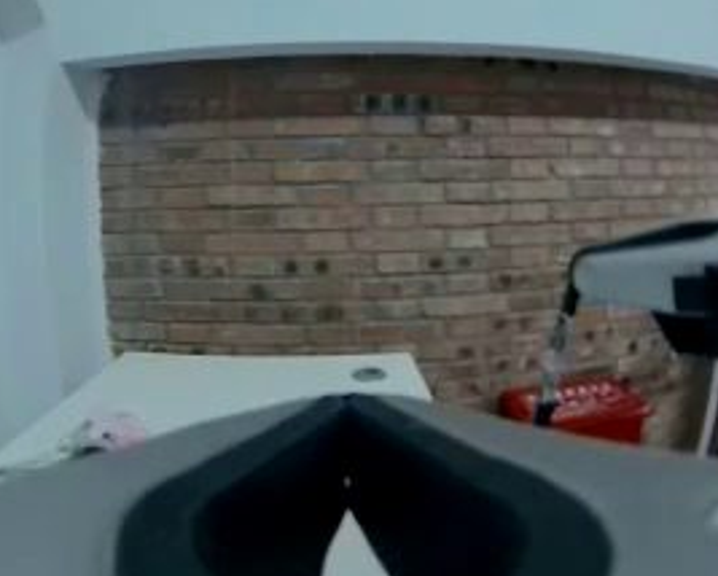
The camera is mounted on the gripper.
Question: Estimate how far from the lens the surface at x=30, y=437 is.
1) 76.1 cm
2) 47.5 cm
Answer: 2

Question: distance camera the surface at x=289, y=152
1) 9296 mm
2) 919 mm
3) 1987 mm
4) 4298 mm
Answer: 2

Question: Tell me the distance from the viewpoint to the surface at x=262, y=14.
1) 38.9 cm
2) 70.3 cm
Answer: 2

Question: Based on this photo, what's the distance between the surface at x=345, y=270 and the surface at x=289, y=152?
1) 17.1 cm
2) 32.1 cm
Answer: 2

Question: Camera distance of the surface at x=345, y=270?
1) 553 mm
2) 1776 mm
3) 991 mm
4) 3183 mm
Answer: 3

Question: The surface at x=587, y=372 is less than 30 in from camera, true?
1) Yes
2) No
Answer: 2

